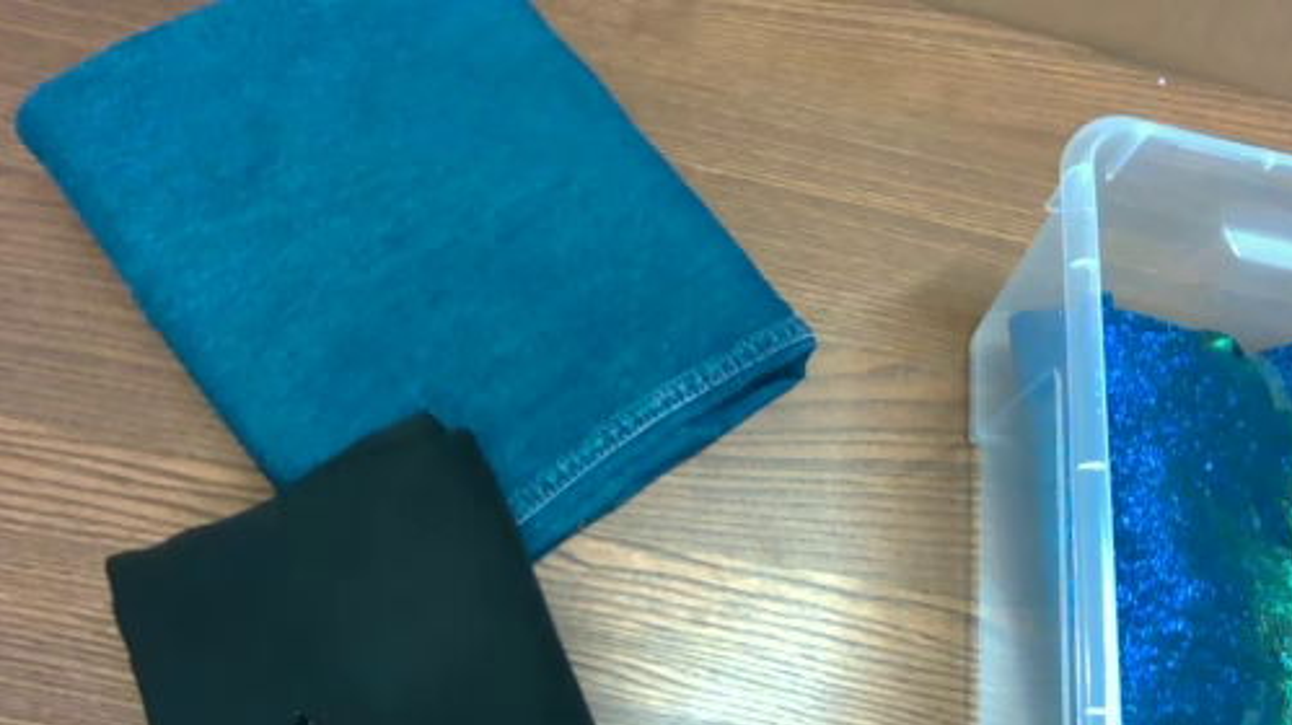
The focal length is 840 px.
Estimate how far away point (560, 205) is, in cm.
37.2
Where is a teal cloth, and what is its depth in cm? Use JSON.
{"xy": [407, 234], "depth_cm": 35.7}
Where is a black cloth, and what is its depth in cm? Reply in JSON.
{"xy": [343, 609], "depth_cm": 28.2}
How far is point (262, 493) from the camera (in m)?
0.36
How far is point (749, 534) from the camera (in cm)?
39.5
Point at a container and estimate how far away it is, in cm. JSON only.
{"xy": [1257, 244], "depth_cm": 38.0}
